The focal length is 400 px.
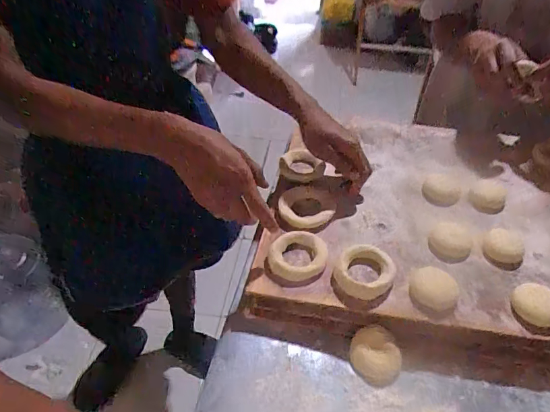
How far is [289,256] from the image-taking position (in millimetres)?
516

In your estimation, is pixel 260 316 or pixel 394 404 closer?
pixel 394 404

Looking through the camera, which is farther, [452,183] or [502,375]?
[452,183]

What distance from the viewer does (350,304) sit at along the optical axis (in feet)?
1.56

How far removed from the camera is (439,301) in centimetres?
47.3

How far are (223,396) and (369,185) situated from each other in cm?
35.6

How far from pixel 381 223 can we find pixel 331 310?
0.16 meters

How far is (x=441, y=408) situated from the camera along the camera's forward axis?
1.387ft

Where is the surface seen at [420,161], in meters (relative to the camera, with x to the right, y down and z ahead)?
(0.262, -0.079, 0.709)

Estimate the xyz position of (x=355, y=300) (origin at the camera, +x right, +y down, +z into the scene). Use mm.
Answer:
(96, 113, 476)

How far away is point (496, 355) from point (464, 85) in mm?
547

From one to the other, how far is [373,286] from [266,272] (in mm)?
133

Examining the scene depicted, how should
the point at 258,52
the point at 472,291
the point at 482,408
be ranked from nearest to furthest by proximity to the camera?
the point at 482,408, the point at 472,291, the point at 258,52

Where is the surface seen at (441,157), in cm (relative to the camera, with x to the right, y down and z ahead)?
(30.6, -8.9, 72.2)

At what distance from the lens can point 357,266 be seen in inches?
19.80

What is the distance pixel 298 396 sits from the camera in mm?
442

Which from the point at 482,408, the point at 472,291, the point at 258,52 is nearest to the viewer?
the point at 482,408

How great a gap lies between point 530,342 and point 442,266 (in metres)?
0.13

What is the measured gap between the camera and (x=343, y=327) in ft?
1.56

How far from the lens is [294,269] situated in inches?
19.82

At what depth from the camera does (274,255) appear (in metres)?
0.52

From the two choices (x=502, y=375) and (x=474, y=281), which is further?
(x=474, y=281)

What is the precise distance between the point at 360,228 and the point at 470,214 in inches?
6.78
